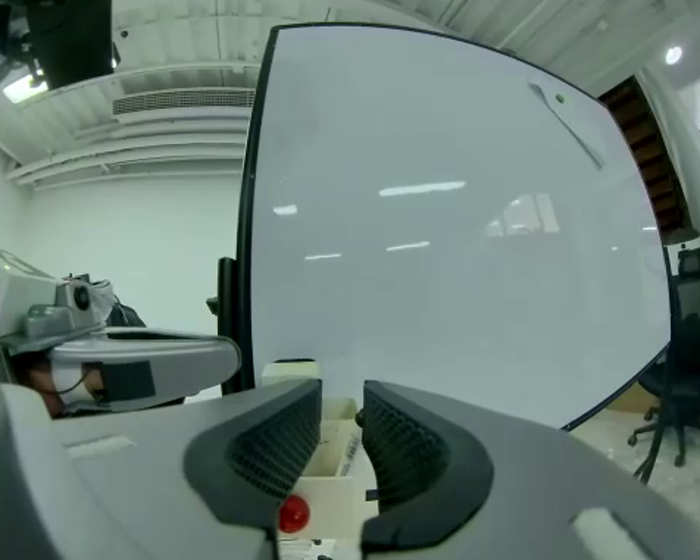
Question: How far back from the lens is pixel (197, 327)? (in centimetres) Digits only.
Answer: 193.2

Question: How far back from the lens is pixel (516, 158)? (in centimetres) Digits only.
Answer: 31.0

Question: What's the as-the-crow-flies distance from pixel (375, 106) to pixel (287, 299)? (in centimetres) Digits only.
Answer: 32.6

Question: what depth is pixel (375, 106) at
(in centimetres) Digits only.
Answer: 30.0

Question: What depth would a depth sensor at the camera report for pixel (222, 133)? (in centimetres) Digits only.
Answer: 159.9

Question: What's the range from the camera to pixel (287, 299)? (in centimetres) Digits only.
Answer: 25.5

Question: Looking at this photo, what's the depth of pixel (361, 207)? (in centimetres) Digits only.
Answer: 27.7

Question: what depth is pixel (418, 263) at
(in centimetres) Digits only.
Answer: 27.7

